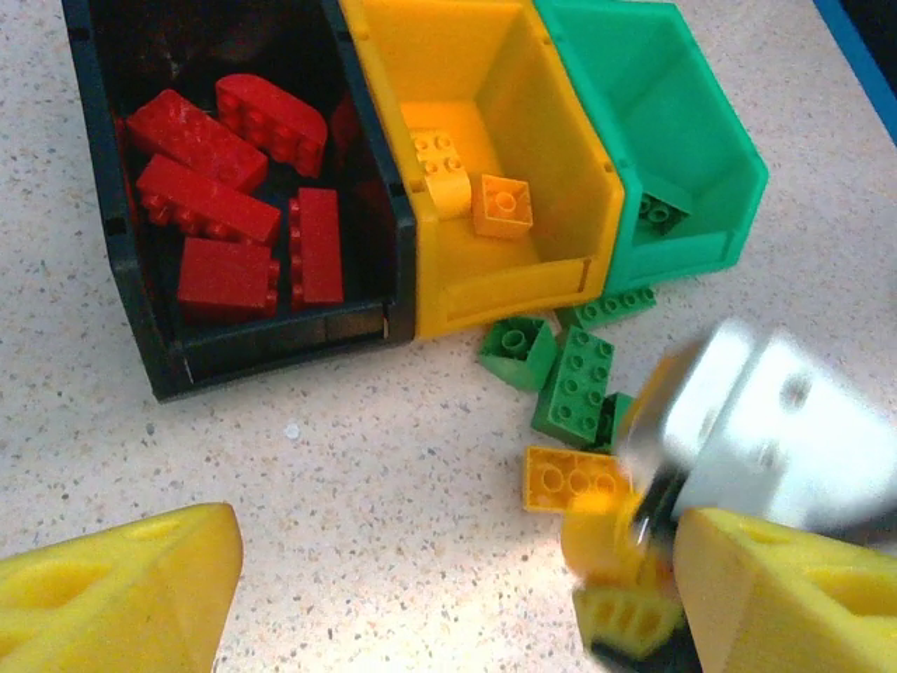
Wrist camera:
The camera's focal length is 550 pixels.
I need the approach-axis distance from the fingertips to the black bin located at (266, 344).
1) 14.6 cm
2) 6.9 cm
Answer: 1)
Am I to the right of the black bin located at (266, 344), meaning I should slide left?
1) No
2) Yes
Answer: 2)
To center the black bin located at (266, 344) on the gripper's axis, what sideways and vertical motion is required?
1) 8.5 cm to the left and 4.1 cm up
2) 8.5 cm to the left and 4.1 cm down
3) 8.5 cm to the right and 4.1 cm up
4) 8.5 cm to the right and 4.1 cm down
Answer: 2)
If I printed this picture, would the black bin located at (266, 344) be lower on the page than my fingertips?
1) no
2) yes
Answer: 1)
